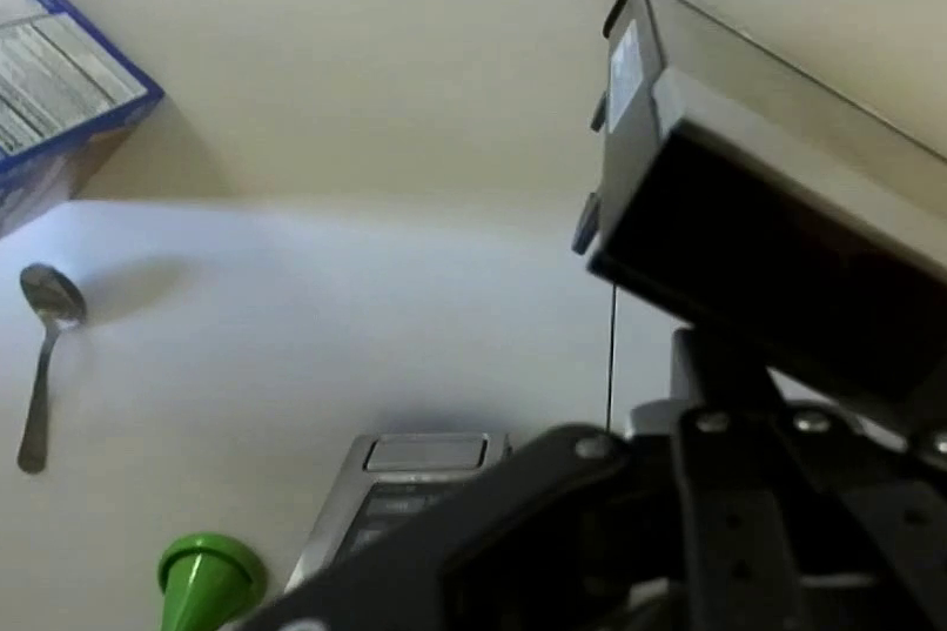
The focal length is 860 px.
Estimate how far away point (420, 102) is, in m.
0.436
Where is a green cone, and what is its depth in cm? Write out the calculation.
Position in the image: (209, 566)
Endpoints: (168, 549), (221, 625)
Size in pixels = √((221 − 168)² + (625 − 549)²) = 93 px
Physical size ≈ 6.2 cm
Depth = focal length × physical size ÷ size in pixels = 860 × 6.2 ÷ 93 = 57.3 cm
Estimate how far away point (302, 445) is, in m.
0.532
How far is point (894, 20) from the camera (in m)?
0.406
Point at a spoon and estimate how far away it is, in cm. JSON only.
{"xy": [53, 296], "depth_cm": 49.1}
